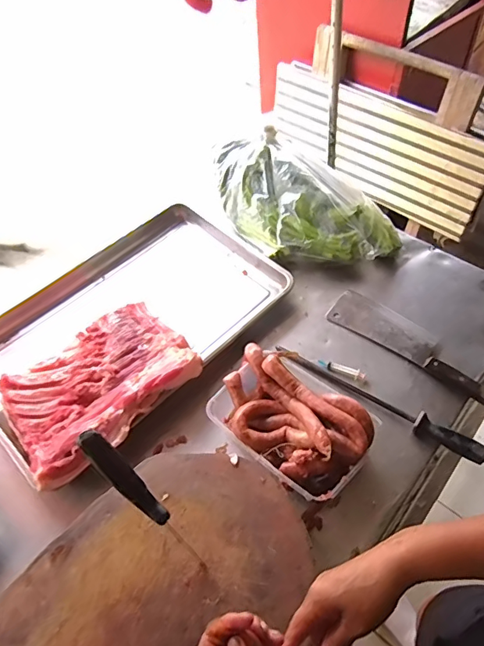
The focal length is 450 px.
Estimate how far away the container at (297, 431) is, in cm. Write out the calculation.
Opposite edges: (228, 374), (358, 465)
True size: about 26.0 cm
Size in the image = sqrt((358 - 228)^2 + (465 - 374)^2) = 159 px
Depth = focal length * true size / size in the image = 450 * 26.0 / 159 = 73.6 cm
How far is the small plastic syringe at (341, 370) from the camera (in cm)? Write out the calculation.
Opposite edges: (317, 363), (366, 377)
True size: about 9.4 cm
Size in the image = sqrt((366 - 317)^2 + (377 - 363)^2) = 51 px
Depth = focal length * true size / size in the image = 450 * 9.4 / 51 = 82.9 cm
